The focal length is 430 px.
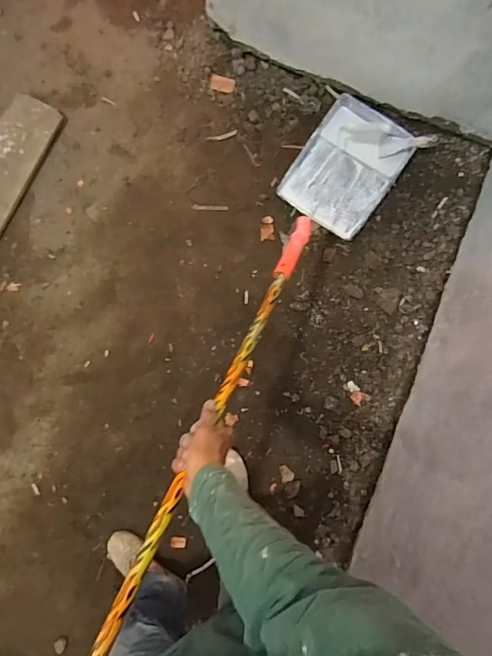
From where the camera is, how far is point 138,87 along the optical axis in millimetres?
1325

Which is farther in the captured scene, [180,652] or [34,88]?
[34,88]

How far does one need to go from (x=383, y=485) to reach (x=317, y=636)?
895 mm

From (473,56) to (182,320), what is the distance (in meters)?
0.981

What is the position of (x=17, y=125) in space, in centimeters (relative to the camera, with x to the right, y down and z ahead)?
(-66.3, -58.9, 125.1)

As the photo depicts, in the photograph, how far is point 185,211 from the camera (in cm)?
130.0

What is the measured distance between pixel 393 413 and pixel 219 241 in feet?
2.350

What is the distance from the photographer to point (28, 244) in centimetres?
127.2

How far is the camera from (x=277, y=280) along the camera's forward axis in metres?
0.805

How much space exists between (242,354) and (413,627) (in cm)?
47.4

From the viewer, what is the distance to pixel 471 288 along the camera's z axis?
3.576ft

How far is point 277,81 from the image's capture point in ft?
4.254

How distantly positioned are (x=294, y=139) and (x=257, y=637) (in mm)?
1258

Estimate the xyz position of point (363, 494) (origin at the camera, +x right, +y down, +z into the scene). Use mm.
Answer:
(331, 470, 1212)

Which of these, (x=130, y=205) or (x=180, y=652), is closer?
(x=180, y=652)

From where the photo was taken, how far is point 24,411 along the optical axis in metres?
1.238

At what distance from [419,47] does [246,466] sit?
1169 millimetres

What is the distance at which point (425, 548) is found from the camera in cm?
85.4

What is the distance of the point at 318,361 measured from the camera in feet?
4.190

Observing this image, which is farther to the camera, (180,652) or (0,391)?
(0,391)

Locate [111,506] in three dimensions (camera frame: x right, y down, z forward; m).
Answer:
(-0.381, 0.506, 1.223)
